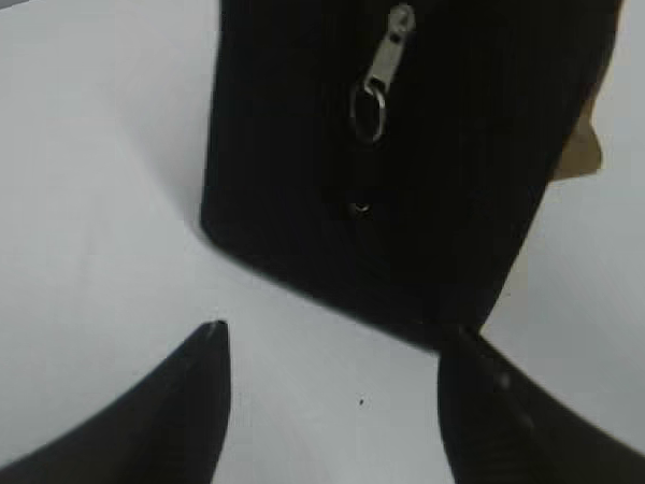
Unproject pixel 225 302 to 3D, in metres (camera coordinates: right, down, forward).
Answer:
(-0.045, 0.028, 0.243)

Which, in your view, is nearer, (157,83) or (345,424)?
(345,424)

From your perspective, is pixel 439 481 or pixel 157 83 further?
pixel 157 83

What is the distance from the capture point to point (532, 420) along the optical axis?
0.080 meters

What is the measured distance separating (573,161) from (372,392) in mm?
187

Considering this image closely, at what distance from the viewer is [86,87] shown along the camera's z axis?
30.6cm

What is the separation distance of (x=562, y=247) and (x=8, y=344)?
10.46 inches

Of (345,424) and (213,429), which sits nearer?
(213,429)

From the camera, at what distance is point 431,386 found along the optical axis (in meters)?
0.234

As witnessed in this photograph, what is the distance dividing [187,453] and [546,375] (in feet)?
0.642

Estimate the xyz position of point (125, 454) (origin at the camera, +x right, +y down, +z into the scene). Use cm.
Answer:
(-2.6, 2.8, 7.1)

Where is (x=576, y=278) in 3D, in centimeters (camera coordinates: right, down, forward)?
(12.9, 1.8, 26.9)

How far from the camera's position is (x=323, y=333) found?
24.1 cm

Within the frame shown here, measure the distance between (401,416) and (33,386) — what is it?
151 millimetres

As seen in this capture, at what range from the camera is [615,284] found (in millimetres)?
270

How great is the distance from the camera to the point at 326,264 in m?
0.249

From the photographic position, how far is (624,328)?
0.257 m

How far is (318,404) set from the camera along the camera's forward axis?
0.225 meters

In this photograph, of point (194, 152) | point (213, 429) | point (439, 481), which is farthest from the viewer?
point (194, 152)

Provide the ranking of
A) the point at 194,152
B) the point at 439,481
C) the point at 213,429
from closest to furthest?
the point at 213,429, the point at 439,481, the point at 194,152

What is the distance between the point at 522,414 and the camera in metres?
0.082

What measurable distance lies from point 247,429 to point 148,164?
0.149 meters

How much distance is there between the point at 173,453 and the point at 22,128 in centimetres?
25.6
